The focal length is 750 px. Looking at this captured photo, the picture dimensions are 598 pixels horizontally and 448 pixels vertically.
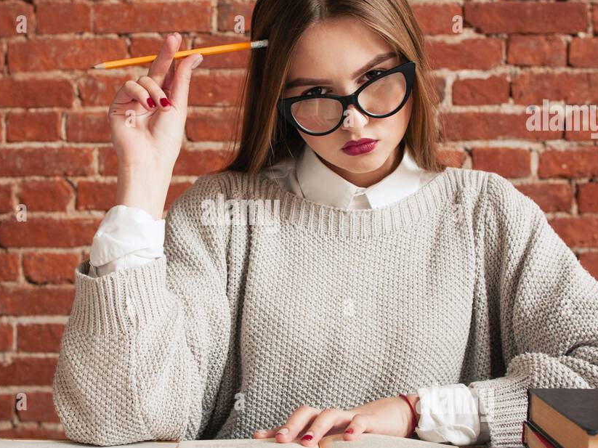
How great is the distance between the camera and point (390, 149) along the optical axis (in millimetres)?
1198

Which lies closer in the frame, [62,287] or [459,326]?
[459,326]

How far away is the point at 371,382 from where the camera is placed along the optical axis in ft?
3.92

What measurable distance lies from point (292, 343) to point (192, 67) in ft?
1.50

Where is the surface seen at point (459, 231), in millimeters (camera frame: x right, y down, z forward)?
(266, 13, 1278)

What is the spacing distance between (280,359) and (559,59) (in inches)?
43.2

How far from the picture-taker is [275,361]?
3.91 ft

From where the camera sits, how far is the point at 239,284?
4.14 feet

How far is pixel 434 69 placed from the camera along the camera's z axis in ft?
6.03

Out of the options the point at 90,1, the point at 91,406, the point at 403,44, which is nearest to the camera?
the point at 91,406

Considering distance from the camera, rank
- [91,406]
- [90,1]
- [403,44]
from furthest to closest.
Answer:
[90,1] → [403,44] → [91,406]

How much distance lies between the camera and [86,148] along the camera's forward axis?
180 cm

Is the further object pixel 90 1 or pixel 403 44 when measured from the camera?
pixel 90 1

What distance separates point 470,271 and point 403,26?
409 millimetres

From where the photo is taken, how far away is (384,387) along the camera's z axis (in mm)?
1194

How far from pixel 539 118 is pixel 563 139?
0.08 m

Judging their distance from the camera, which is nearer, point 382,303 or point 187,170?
point 382,303

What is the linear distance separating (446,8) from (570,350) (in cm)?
101

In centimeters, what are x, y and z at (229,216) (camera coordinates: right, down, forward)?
(-12, -1, 128)

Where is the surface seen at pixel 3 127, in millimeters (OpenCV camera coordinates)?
(-720, -236, 1795)

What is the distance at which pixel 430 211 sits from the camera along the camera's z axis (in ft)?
4.27

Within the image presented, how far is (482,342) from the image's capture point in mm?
1267

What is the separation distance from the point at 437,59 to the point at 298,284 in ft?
2.76
